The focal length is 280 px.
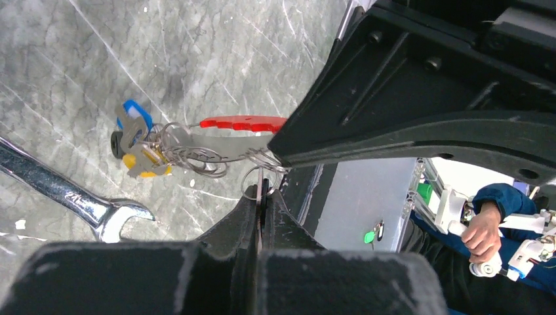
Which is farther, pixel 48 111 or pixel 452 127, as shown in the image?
pixel 48 111

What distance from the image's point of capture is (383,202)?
0.679 meters

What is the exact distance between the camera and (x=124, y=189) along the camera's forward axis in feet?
0.849

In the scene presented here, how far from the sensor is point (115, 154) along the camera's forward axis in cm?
24.7

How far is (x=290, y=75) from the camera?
0.395 meters

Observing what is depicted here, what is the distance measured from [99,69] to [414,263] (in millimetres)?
272

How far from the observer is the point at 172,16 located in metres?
0.270

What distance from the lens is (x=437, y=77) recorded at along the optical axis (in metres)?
0.120

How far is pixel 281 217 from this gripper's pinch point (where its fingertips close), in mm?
50

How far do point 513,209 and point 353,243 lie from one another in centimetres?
63.9

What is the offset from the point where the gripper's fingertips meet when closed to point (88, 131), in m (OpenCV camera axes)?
(-0.151, -0.040, 0.084)

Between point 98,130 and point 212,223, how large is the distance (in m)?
0.158

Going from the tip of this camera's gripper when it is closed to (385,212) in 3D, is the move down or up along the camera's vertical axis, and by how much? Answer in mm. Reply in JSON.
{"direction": "down", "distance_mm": 113}

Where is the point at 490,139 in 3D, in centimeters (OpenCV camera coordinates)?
(8.2, -0.8, 10.8)

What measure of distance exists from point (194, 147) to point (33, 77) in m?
0.149

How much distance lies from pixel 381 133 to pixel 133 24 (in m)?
0.239

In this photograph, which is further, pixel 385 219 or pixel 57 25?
pixel 385 219

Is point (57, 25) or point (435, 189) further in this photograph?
point (435, 189)

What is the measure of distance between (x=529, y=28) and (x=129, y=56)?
0.879 ft

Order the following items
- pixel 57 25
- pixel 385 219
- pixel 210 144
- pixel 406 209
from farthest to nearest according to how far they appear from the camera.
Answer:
pixel 406 209 > pixel 385 219 > pixel 57 25 > pixel 210 144

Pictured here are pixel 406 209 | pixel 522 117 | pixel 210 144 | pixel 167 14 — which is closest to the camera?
pixel 522 117

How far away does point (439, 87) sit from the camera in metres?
0.119

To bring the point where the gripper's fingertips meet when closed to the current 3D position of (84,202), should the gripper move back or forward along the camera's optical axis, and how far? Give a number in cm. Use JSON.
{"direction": "forward", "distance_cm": 8.2}

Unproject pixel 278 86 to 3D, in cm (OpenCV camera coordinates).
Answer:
(0.1, -9.8, 38.3)

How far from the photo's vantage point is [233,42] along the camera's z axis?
0.322 metres

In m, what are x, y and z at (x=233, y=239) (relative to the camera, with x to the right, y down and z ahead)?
(-0.012, 0.023, 0.080)

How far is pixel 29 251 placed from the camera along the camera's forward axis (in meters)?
0.216
